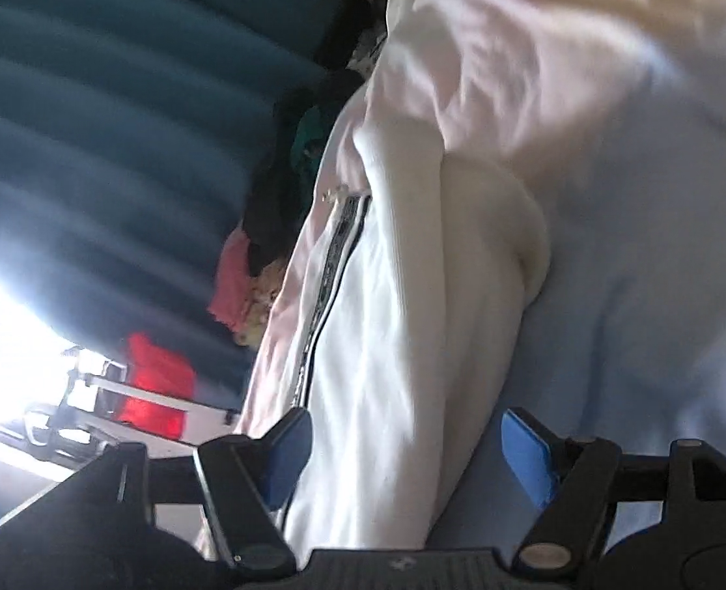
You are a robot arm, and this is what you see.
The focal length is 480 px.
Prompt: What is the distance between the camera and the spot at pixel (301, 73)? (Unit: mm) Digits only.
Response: 1286

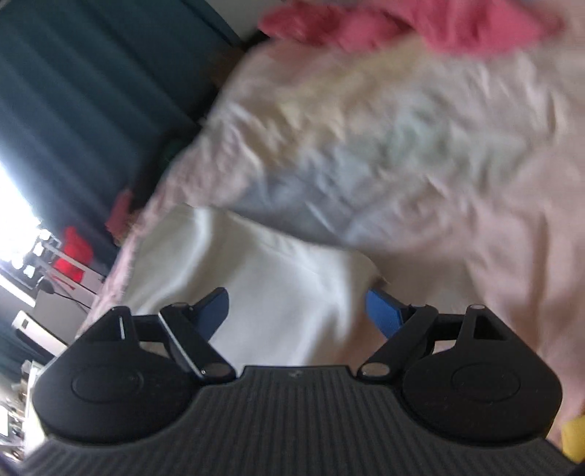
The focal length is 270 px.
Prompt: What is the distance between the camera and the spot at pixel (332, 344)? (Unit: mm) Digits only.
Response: 172

